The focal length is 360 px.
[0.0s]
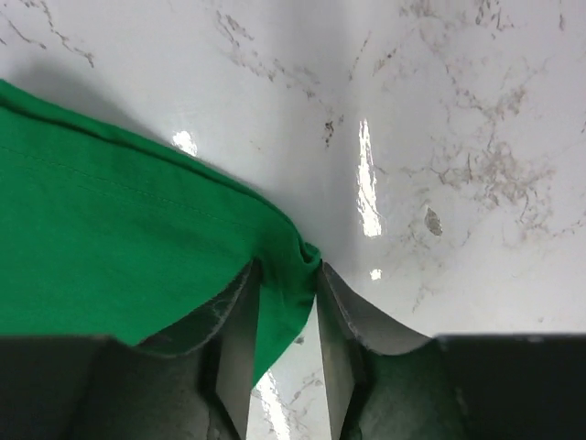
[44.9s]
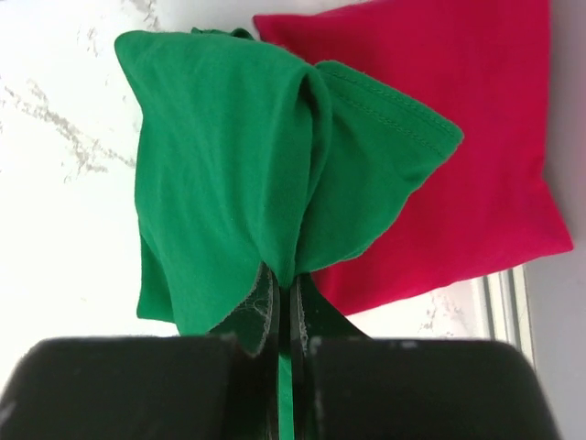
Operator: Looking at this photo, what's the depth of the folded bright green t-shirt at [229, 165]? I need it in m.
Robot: The folded bright green t-shirt at [229, 165] is at a depth of 0.136 m.
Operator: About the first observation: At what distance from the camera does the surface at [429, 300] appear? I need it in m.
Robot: The photo places the surface at [429, 300] at a depth of 0.155 m.
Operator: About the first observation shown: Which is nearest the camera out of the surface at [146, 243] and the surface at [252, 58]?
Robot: Depth-wise, of the surface at [146, 243] and the surface at [252, 58], the nearer is the surface at [252, 58].
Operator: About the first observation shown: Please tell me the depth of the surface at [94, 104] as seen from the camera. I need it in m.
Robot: Seen from the camera, the surface at [94, 104] lies at a depth of 0.127 m.
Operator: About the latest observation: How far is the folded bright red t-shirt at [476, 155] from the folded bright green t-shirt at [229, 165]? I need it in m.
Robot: The vector from the folded bright red t-shirt at [476, 155] to the folded bright green t-shirt at [229, 165] has a length of 0.183 m.
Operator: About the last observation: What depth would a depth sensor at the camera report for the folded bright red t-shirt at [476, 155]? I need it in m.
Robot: The folded bright red t-shirt at [476, 155] is at a depth of 0.240 m.
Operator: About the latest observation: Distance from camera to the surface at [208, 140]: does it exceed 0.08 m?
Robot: Yep.
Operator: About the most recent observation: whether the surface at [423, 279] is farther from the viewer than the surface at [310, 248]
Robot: Yep.
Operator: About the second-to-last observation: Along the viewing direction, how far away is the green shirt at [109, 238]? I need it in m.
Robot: From where the picture was taken, the green shirt at [109, 238] is about 0.141 m away.
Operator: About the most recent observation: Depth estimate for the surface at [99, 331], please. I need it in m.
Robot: Relative to the camera, the surface at [99, 331] sits at a depth of 0.274 m.
